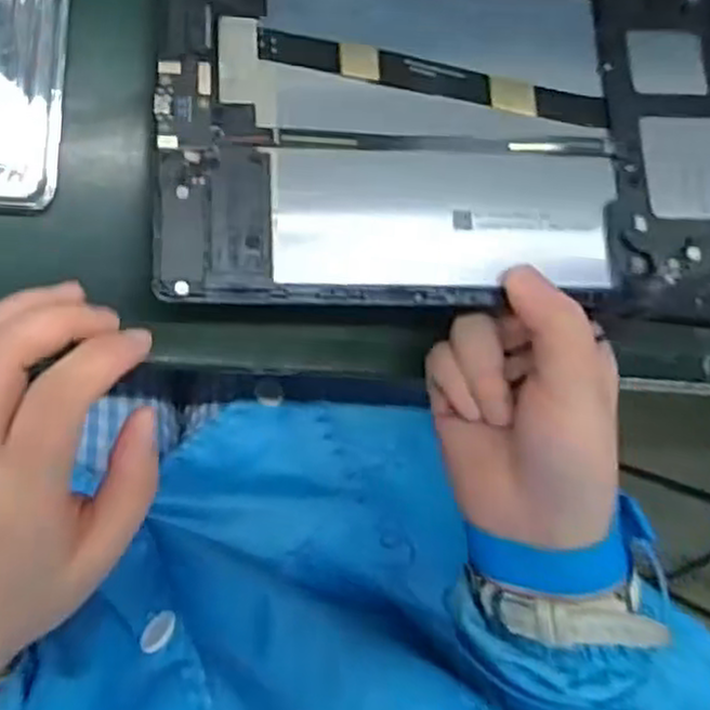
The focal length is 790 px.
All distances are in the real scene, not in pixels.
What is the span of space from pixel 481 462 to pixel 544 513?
0.091 feet

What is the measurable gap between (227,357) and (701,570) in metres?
1.12

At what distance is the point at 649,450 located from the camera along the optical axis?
4.192 ft

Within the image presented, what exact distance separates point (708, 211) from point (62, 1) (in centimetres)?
26.9

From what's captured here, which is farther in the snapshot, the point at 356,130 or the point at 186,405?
the point at 186,405

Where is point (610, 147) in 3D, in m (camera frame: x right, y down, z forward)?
(0.097, -0.084, 0.329)

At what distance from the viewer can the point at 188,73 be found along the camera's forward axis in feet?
0.94

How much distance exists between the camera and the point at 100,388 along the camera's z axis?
0.752ft

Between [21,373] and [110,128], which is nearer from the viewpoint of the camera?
[21,373]

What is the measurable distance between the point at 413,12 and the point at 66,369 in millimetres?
202

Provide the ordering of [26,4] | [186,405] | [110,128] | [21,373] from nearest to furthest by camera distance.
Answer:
[21,373] < [26,4] < [110,128] < [186,405]

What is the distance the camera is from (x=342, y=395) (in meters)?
0.52

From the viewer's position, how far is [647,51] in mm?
339

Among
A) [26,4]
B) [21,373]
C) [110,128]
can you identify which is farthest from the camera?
[110,128]

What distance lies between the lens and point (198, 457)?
48.1 centimetres

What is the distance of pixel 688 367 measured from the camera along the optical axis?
1.354 ft

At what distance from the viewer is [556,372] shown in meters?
0.31

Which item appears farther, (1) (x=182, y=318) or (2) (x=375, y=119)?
(1) (x=182, y=318)

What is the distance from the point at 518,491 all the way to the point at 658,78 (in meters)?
0.17

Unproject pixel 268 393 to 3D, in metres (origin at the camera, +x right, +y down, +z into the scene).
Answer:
(-0.059, 0.022, 0.522)

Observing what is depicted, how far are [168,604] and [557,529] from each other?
0.571ft

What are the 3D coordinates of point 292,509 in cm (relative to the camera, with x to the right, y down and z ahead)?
(-3.8, 8.1, 45.5)

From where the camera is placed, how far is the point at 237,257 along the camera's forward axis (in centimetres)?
28.6
